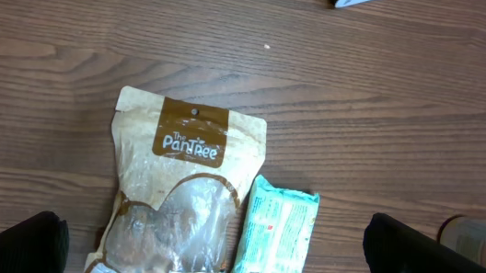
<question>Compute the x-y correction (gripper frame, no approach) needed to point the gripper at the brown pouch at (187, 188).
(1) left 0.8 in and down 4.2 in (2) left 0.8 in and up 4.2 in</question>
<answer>1</answer>
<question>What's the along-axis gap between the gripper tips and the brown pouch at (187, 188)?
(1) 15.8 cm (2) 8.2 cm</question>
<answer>1</answer>
